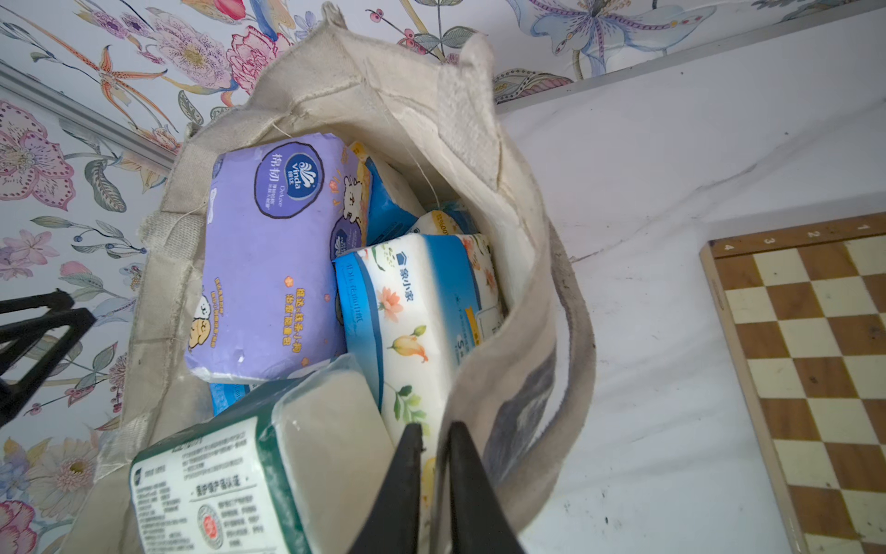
> What is the projected distance from the fingertips to the canvas bag @ (349, 85) along the approach direction?
0.134m
> Do the fingers need to come up or go down in the wrist cam's view to aim at the lilac pack @ (287, 206)?
Up
> Check: the canvas bag @ (349, 85) lies to the left of the end effector? (yes/no)
Yes
> teleop check: sideways distance from claw to the lilac pack @ (287, 206)?
0.084m to the left
> I need to know whether the wooden chessboard @ (798, 281) is less than 0.7m from the hand's fingertips. (yes/no)
Yes
> How much reach is still needed along the approach axis to get level with the lilac pack @ (287, 206)?
0.108m
